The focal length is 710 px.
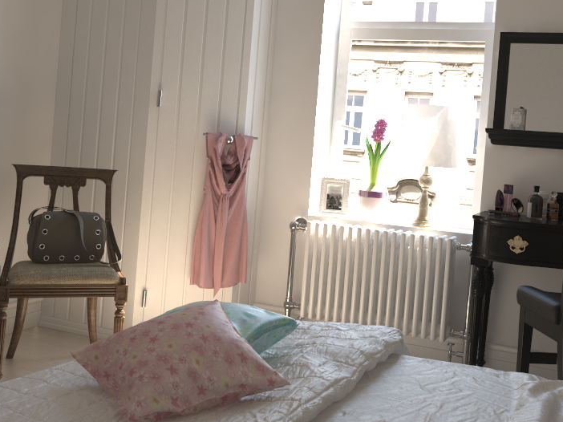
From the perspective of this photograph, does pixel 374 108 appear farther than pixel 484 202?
Yes

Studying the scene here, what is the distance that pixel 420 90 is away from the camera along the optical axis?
12.9 feet

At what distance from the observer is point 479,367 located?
206 centimetres

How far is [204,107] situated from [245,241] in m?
0.75

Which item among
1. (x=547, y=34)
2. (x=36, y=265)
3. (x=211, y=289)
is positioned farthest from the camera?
(x=211, y=289)

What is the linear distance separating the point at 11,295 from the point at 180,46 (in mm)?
1467

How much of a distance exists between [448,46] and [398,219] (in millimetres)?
1017

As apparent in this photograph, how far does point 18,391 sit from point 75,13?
268 cm

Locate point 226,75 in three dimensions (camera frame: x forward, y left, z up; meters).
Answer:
(3.74, 0.29, 0.72)

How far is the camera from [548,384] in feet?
6.10

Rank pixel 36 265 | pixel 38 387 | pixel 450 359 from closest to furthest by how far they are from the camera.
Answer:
pixel 38 387
pixel 36 265
pixel 450 359

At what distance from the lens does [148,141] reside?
3.65m

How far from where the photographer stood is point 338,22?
409 centimetres

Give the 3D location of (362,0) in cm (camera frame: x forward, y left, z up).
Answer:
(408, -47, 124)

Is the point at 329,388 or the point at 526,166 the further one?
the point at 526,166

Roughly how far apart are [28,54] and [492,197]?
248 cm

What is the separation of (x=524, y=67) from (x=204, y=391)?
2590mm

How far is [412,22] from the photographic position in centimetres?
394

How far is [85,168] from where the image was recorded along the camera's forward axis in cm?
351

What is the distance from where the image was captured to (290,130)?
4008mm

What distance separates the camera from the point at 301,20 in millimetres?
3943

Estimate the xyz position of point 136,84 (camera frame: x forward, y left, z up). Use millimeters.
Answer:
(3651, 744, 651)

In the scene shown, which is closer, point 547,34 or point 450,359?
point 547,34
